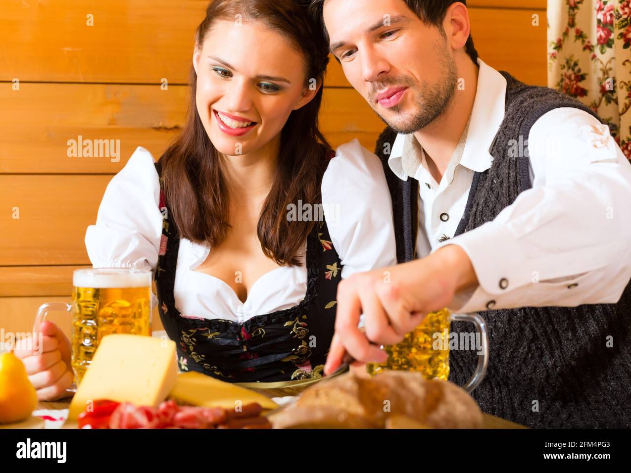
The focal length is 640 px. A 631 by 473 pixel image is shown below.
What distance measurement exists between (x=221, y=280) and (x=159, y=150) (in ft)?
2.54

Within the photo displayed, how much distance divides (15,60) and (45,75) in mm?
89

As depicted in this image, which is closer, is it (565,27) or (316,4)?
(316,4)

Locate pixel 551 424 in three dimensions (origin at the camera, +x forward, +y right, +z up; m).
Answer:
(1.13, 0.42, -0.33)

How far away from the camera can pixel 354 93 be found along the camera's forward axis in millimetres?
1998

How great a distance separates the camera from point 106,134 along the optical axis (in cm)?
186

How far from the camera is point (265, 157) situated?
4.55 ft

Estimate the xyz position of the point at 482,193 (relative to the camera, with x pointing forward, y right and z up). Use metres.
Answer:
(1.12, 0.29, 0.08)

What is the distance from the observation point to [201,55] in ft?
4.25

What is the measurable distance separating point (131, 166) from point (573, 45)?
120cm

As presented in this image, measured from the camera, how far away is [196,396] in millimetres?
682

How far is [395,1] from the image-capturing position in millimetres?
1166

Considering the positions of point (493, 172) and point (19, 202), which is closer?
point (493, 172)

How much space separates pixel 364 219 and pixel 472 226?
0.68ft

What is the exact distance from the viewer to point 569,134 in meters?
0.92

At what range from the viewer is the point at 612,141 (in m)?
0.84

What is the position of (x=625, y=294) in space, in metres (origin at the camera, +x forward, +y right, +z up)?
(1.10, 0.54, -0.10)

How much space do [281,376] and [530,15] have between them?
1505 millimetres

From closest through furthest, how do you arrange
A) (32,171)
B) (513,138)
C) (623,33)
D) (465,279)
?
(465,279) → (513,138) → (623,33) → (32,171)

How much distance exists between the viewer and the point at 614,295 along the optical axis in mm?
775

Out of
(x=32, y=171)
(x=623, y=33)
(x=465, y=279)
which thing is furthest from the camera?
(x=32, y=171)

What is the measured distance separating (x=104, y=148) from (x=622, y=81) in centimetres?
141
